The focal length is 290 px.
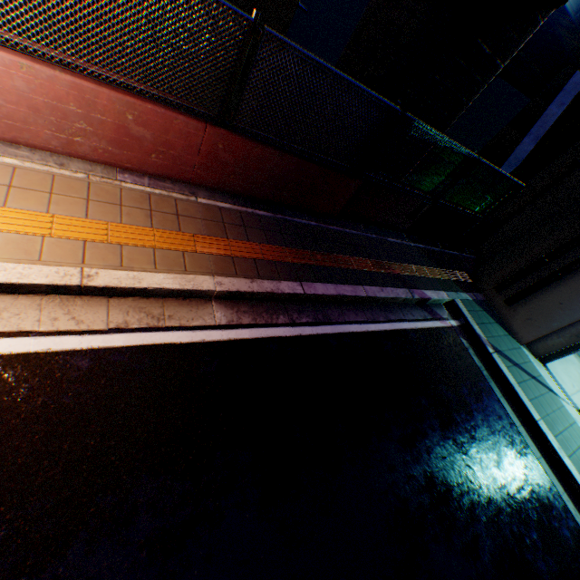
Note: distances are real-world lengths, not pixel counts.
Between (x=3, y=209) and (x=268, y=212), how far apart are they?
135 inches

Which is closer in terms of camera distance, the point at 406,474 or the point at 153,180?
the point at 406,474

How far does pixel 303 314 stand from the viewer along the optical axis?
14.5 feet

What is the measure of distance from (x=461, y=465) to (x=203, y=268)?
4607mm

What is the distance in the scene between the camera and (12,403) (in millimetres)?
2301

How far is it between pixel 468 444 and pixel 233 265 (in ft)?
14.9

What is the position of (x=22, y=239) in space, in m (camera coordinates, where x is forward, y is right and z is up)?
(2.86, -2.64, 0.50)

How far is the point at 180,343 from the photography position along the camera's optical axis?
324 cm

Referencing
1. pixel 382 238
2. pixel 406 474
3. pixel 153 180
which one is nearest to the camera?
pixel 406 474

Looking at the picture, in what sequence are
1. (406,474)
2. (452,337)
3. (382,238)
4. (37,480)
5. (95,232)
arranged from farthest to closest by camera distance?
(382,238)
(452,337)
(406,474)
(95,232)
(37,480)

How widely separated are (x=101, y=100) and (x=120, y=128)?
33 cm

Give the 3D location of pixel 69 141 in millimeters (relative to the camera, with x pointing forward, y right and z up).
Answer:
(3549, -2700, 1813)

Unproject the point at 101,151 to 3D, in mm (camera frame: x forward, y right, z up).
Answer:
(3748, -2442, 1786)

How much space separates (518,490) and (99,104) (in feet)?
25.7

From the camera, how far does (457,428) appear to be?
4.62m

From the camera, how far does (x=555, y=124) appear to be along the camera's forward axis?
1105 inches

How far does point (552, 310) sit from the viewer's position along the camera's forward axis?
6.64 m

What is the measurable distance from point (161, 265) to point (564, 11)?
81.1ft

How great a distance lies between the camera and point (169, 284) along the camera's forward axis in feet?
11.1

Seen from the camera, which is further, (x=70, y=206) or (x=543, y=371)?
(x=543, y=371)

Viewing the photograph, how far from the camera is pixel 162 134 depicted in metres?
3.79

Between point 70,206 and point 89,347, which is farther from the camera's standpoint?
point 70,206

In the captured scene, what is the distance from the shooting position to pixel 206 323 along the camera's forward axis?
3529 mm
